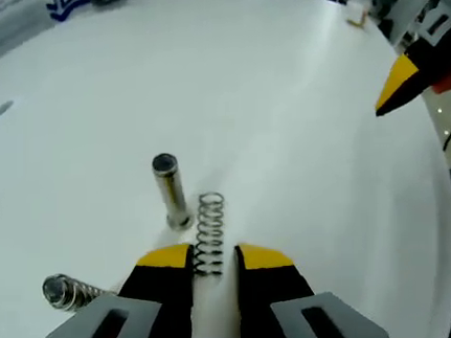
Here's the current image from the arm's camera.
the spring at x=208, y=251 width:
0.6in.
the metal pin at x=166, y=170 z-depth:
3.5in.
